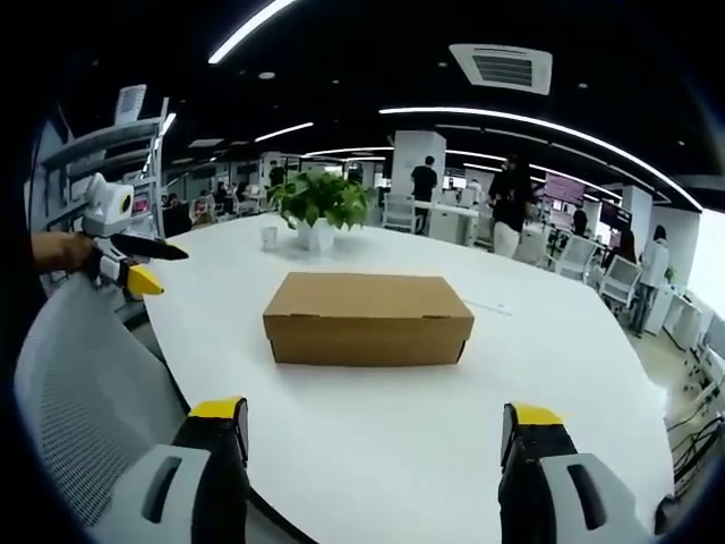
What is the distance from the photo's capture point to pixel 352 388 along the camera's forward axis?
0.309 metres

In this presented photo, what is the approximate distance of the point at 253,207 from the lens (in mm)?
5146

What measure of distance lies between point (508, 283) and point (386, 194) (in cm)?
308.9

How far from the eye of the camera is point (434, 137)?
4805mm

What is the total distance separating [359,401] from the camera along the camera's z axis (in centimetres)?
28.8

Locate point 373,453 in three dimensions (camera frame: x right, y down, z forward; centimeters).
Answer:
(0.1, 17.9, 21.9)

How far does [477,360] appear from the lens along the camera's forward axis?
36.8cm

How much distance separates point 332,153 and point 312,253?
591.9cm

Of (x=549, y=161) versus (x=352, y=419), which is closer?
(x=352, y=419)

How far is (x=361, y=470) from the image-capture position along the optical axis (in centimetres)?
19.8

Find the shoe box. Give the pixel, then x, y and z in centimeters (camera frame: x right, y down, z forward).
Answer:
[368, 317], at (-0.5, 3.6, 30.9)

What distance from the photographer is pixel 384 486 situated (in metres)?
0.181

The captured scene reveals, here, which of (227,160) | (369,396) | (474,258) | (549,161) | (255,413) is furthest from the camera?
(227,160)

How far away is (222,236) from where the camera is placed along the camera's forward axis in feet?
3.674

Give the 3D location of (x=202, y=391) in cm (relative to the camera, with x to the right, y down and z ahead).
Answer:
(-24.3, 14.4, 25.7)

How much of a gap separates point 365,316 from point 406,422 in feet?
0.477

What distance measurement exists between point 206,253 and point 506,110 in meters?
4.452

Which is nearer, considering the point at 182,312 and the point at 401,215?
the point at 182,312
